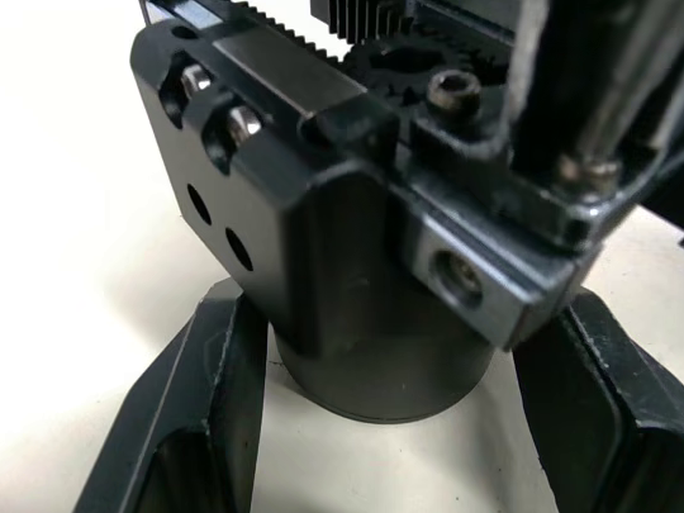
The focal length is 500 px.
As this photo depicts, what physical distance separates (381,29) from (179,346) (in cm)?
5.4

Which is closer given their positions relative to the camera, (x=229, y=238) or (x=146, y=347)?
(x=229, y=238)

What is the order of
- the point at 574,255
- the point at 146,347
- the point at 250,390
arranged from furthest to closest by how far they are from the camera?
the point at 146,347, the point at 250,390, the point at 574,255

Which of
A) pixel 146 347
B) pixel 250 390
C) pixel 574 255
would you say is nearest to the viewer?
pixel 574 255

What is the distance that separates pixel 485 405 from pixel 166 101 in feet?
0.255

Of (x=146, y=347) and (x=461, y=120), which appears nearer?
(x=461, y=120)

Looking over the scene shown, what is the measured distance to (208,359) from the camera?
0.216 ft

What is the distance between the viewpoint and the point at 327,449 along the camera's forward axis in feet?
0.298

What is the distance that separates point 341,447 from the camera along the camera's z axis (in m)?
0.091

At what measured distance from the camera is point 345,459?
9.0 cm

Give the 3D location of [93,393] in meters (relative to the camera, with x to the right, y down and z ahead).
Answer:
(-0.047, 0.026, 0.094)

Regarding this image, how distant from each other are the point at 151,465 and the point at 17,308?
71mm

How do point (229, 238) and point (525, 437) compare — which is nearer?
point (229, 238)

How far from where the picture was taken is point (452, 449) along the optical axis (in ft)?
0.297

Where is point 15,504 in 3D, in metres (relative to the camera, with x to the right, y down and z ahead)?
(-0.054, 0.041, 0.083)

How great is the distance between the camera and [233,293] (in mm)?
76

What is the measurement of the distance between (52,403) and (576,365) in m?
0.090

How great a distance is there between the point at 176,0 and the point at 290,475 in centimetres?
7.9

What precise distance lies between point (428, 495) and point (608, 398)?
0.039 m

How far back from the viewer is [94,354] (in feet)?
0.326

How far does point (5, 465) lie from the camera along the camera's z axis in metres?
0.087

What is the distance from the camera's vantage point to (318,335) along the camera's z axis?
66mm

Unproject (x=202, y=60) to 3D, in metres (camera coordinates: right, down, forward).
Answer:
(-0.018, -0.025, 0.063)
